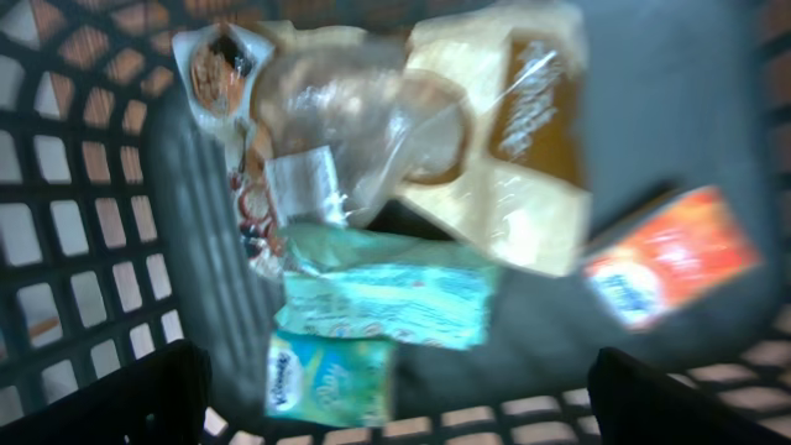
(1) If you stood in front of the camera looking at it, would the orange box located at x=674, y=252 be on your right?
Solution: no
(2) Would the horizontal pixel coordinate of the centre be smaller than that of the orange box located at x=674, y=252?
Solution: yes
